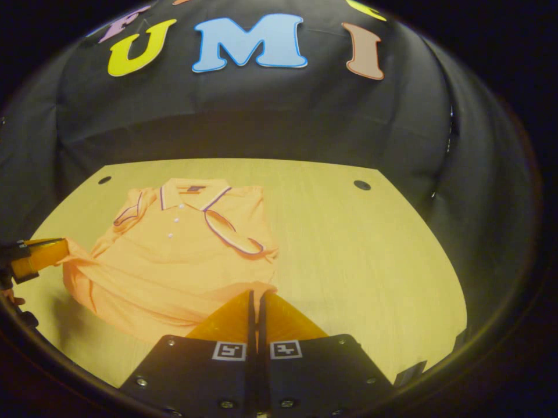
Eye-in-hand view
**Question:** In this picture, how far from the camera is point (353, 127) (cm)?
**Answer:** 52.9 centimeters

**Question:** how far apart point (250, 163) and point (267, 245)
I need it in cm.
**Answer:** 37.4 centimeters

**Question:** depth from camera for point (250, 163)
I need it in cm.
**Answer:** 56.1 centimeters

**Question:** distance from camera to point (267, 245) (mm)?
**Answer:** 271 millimeters

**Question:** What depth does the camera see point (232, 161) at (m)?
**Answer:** 0.572 meters

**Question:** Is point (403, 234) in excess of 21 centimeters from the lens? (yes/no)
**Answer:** yes

